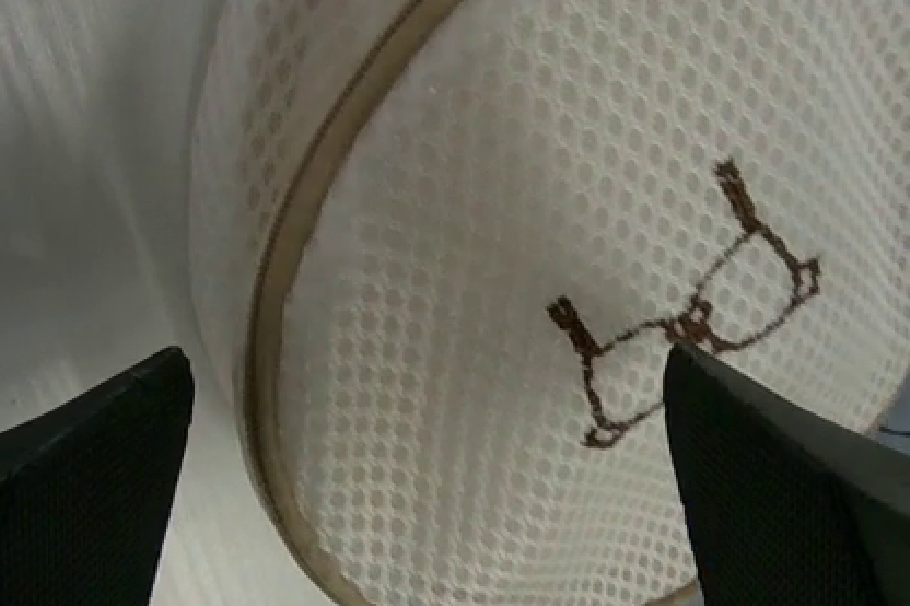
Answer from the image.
> Say the brown stitched emblem is blown leftward. Does it drift toward the middle or the edge of the image?
the middle
> With columns numbered from the left edge, is the column shift that would bring the brown stitched emblem to the centre negative or positive?
negative
